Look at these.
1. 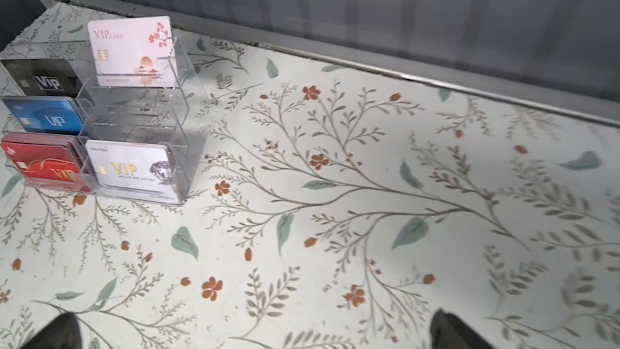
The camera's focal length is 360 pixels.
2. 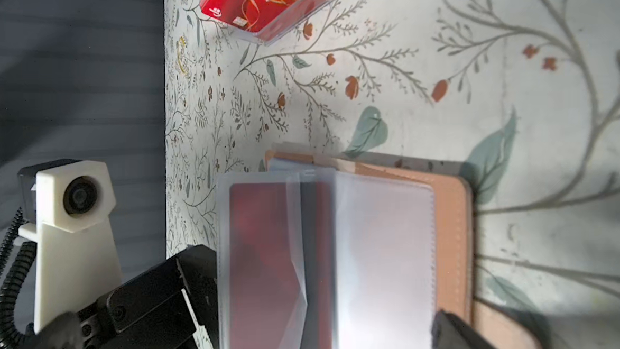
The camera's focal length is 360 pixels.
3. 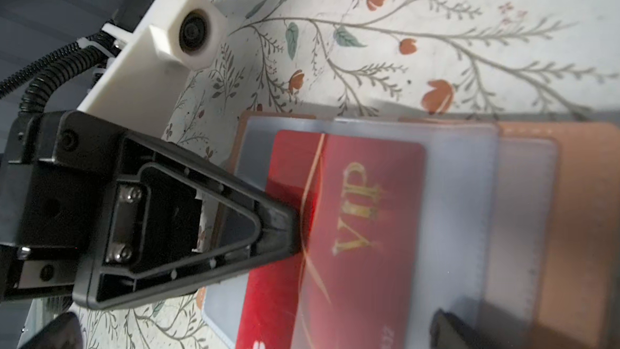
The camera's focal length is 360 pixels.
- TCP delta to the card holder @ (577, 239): right: 7.1 centimeters, up: 3.2 centimeters and back: 0.3 centimeters
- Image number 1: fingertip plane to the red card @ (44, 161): 23.6 centimeters
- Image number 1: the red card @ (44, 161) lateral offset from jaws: left: 20.3 centimeters
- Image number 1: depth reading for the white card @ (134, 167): 31.9 centimeters
